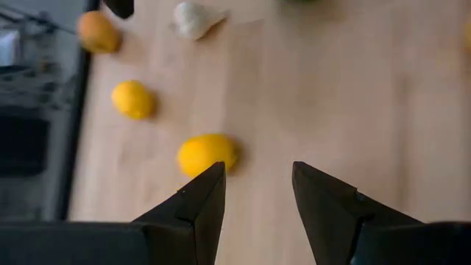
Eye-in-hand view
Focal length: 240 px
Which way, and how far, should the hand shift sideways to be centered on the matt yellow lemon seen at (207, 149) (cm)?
4cm left.
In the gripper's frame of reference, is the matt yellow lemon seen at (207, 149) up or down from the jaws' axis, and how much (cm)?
Shift 5cm down.
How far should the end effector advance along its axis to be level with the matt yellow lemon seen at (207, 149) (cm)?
14cm ahead.
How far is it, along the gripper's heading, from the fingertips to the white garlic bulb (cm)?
It's 24cm.
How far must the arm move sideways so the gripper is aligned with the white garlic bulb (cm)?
6cm left.
